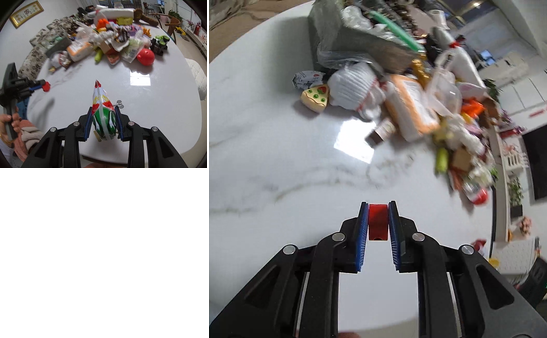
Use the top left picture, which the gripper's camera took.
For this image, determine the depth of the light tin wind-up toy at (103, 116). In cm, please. Looks like 8.2 centimetres.
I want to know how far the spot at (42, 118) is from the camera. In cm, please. Looks like 23.1 centimetres.
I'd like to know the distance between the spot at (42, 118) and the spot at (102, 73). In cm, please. 29.1 centimetres
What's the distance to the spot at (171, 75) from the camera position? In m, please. About 0.163 metres.
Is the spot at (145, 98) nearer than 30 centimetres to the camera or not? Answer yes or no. Yes
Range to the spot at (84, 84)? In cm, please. 23.1 centimetres from the camera.
